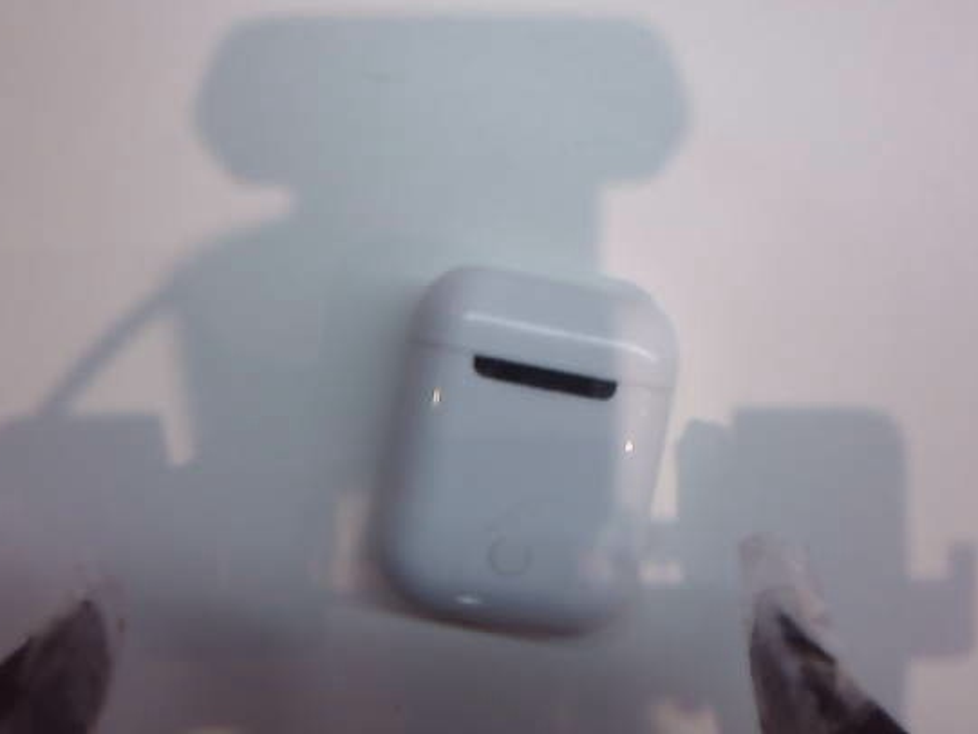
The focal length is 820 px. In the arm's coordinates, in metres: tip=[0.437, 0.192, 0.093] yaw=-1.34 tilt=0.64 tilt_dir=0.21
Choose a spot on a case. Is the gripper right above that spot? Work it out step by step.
Case: pixel (528, 445)
Where the gripper would land: (440, 563)
Offset right in the picture ≈ 0.013 m
Offset up in the picture ≈ 0.019 m
Picture right, in the arm's axes = (cos(yaw), sin(yaw)) = (cos(-1.34), sin(-1.34)) = (0.229, -0.973)
Picture up, in the arm's axes = (-sin(yaw), cos(yaw)) = (0.973, 0.229)
Move = offset right × picture right + offset up × picture up = 0.013 × (0.229, -0.973) + 0.019 × (0.973, 0.229) = (0.021, -0.008) m
Goal = tip + move = (0.437, 0.192) + (0.021, -0.008) = (0.458, 0.184) m
Distance to move = √(0.021² + (-0.008)²) = 0.022 m
Lined up (within 0.02 m)? 0.022 ≥ 0.02, so no
